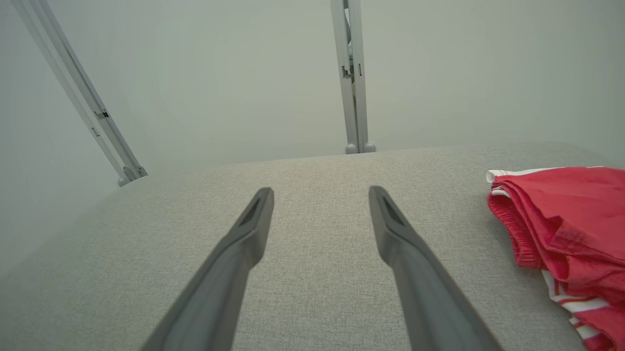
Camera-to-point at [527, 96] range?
0.674 m.

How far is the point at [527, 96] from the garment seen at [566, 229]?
The distance is about 0.704 m.

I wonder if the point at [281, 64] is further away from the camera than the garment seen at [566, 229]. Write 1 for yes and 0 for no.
1

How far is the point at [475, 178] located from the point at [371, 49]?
About 0.505 m apart.

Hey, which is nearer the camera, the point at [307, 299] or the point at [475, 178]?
Closer: the point at [307, 299]

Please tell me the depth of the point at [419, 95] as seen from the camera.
It's roughly 0.736 m from the lens.

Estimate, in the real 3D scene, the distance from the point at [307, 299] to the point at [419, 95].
Straight line: 0.697 m.

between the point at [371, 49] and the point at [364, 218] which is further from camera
My answer is the point at [371, 49].

